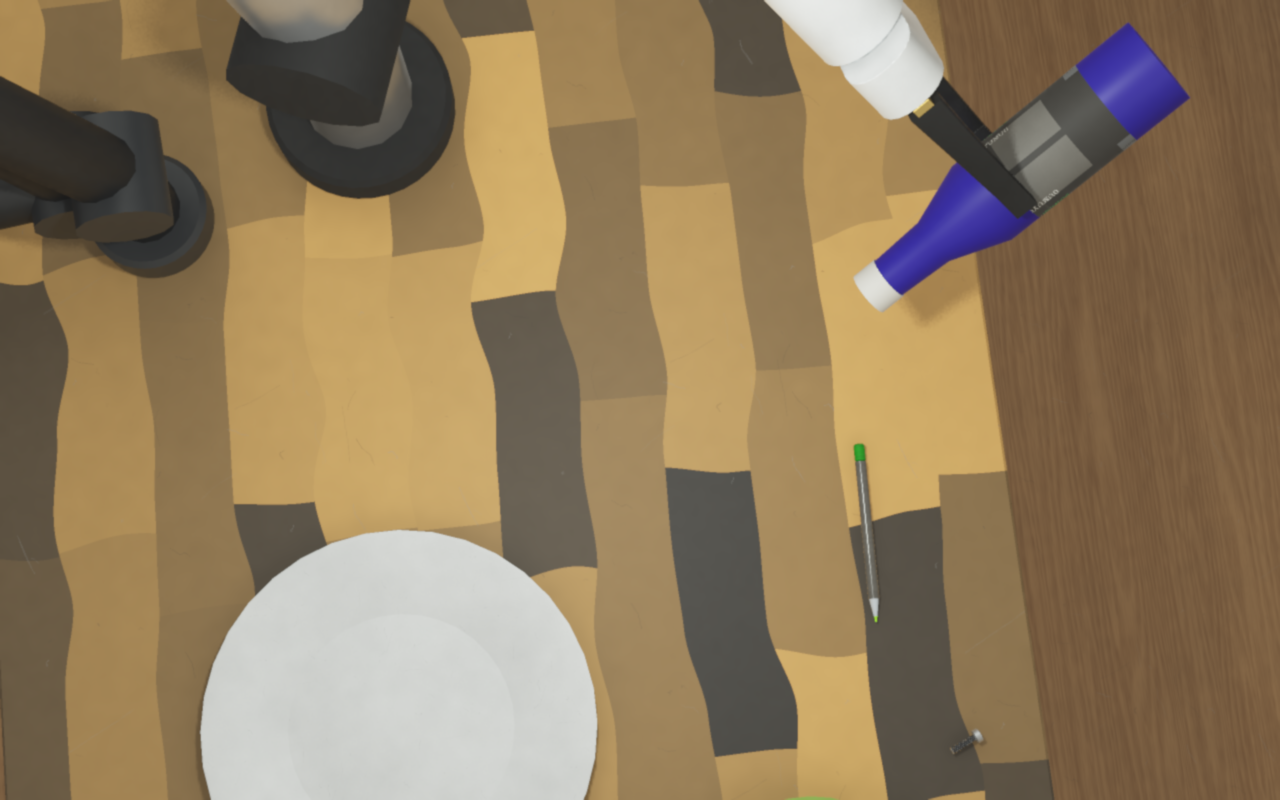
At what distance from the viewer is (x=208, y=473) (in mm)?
1382

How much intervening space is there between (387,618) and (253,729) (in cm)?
11.5

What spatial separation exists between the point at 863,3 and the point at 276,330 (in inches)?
19.32

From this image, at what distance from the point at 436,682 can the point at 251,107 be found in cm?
42.9

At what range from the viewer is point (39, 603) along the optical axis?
1.366 meters

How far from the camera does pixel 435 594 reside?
53.50 inches

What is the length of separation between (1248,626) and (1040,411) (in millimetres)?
313

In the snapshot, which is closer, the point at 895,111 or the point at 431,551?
the point at 895,111

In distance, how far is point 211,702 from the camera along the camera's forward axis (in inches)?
52.66

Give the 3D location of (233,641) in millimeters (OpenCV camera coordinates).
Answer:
(-272, 162, 1345)

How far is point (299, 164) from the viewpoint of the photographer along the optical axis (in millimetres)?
1388

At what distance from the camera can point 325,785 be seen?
4.398ft

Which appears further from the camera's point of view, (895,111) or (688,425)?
(688,425)

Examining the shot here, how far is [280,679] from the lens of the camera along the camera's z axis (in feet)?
4.428

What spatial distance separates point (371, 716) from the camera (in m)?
1.349

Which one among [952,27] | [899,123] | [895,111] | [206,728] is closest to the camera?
[895,111]

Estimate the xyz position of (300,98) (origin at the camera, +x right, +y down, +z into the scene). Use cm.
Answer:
(-21.0, -18.6, 124.3)
